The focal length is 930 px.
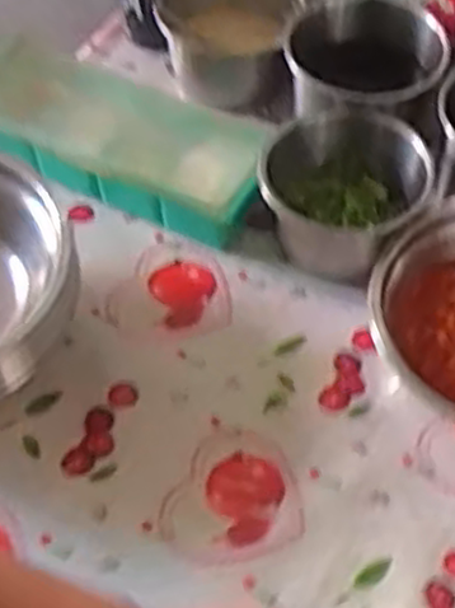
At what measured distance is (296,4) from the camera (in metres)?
0.968

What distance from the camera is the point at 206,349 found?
804 millimetres

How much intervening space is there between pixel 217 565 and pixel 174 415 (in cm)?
13.1

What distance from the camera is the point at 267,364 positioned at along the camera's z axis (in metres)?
0.795

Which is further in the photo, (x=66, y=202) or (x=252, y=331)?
(x=66, y=202)

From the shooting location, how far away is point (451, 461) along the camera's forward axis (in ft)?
2.407

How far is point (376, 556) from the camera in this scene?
2.274ft

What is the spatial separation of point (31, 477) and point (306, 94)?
1.437 feet

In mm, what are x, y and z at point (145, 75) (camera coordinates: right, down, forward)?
(-88, -247, 1024)

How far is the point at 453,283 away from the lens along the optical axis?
806mm

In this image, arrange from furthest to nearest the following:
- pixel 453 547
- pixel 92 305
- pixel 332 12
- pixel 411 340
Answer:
pixel 332 12, pixel 92 305, pixel 411 340, pixel 453 547

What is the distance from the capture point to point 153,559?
27.92 inches

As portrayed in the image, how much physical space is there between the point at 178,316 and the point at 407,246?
210 millimetres

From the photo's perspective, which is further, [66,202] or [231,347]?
[66,202]

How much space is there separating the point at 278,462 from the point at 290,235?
20.3 centimetres

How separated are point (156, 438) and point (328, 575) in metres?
0.178

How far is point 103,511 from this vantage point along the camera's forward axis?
0.731m

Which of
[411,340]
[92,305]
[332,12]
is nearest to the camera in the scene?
[411,340]

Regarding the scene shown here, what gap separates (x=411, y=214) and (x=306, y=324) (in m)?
0.133

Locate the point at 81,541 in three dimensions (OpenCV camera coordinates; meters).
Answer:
(-0.110, 0.181, 0.715)

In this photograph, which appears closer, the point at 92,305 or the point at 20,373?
the point at 20,373

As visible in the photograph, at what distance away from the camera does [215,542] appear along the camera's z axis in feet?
2.333

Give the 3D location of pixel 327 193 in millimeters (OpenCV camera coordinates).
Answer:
(98, -107, 905)
